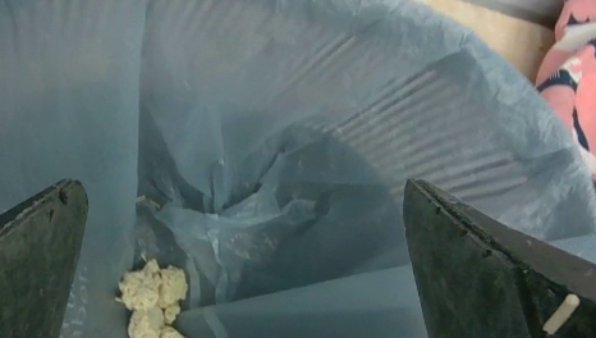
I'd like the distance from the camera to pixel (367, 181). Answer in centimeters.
26.0
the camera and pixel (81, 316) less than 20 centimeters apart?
No
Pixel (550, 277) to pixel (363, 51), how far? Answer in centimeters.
13.2
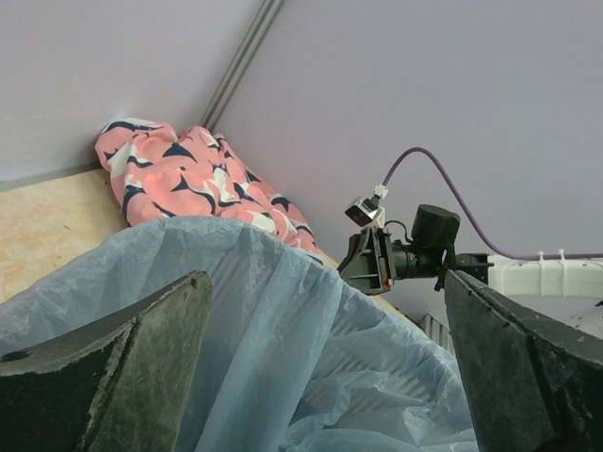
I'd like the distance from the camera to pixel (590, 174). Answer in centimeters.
78.3
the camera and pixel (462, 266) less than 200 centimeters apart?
Yes
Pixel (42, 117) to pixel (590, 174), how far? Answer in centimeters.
97.6
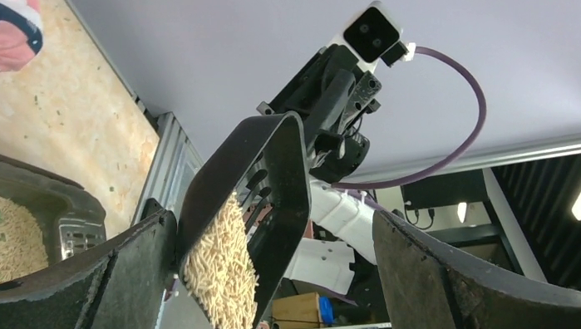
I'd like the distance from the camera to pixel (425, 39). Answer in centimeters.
63.8
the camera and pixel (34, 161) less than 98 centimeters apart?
Yes
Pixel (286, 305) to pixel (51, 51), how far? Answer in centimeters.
377.0
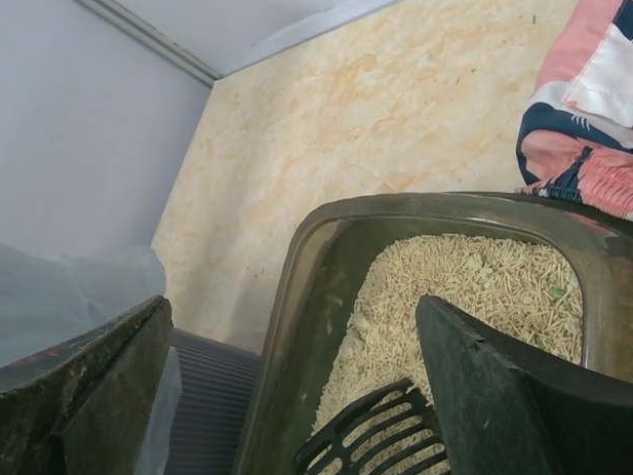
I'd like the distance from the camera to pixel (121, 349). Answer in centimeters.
10.7
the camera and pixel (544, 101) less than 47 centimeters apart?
Yes
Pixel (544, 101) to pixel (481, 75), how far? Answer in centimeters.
15.9
